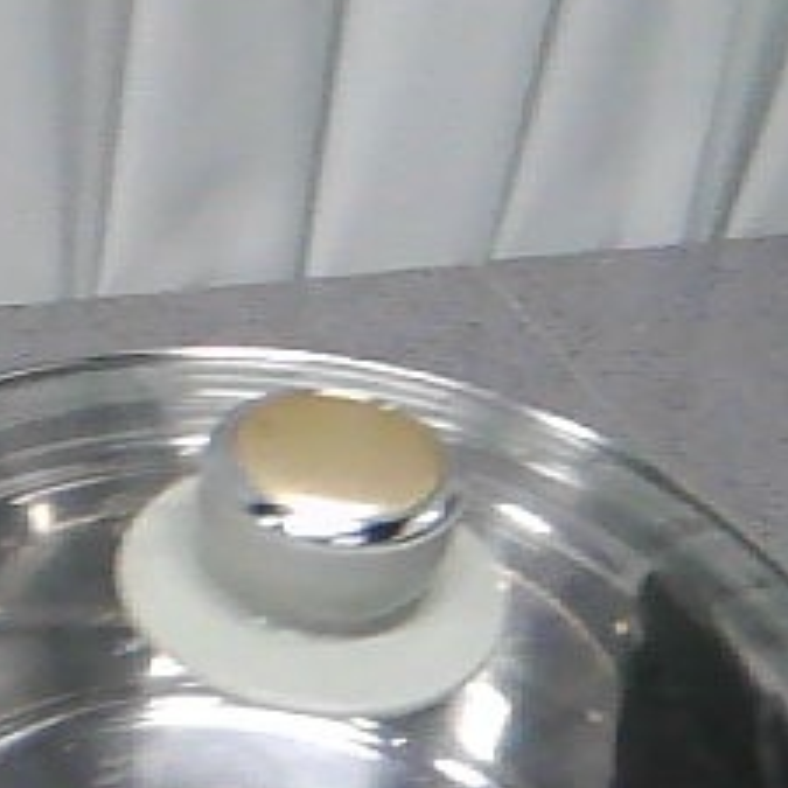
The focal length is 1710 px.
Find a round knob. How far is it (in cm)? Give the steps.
Location: (327, 499)
Endpoints: (201, 513), (453, 513)
Apparent span = 453 - 201 = 252 px
Real span ≈ 4.3 cm
Distance from the camera = focal length × real span / apparent span = 1710 × 4.3 / 252 = 29.2 cm
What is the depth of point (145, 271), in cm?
72.4
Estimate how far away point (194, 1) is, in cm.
66.2
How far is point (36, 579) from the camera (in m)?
0.396
